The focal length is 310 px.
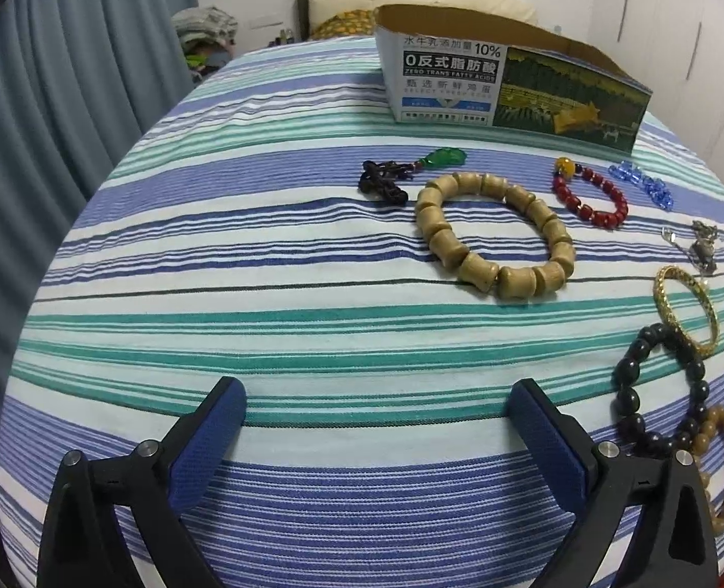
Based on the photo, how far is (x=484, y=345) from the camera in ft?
0.389

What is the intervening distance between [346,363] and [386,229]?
0.241 ft

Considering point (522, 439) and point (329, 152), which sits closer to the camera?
point (522, 439)

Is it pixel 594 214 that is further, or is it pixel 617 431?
pixel 594 214

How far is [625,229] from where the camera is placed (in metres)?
0.159

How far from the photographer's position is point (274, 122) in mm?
245

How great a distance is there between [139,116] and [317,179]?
1.621 m

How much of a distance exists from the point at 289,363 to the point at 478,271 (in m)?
0.087

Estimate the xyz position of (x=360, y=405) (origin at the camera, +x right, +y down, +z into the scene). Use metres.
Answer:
(-0.001, 0.040, 0.108)

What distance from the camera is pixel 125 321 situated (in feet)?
0.429

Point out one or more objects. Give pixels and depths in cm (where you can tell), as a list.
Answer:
- green pendant (410, 174): 18.7 cm
- large wooden bead bracelet (494, 233)
- gold bangle (685, 312)
- striped cloth (277, 271): 14.5 cm
- blue bead strand (642, 184)
- black bead bracelet (660, 393)

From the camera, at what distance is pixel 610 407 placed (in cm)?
9.6

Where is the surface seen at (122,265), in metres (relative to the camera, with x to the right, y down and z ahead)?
(-0.150, -0.018, 0.155)

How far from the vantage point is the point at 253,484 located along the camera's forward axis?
0.298 feet

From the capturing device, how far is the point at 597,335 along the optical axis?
117 mm

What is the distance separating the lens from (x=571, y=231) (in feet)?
0.512

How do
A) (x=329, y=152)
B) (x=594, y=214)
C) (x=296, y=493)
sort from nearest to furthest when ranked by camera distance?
1. (x=296, y=493)
2. (x=594, y=214)
3. (x=329, y=152)

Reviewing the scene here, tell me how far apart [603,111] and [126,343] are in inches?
15.97
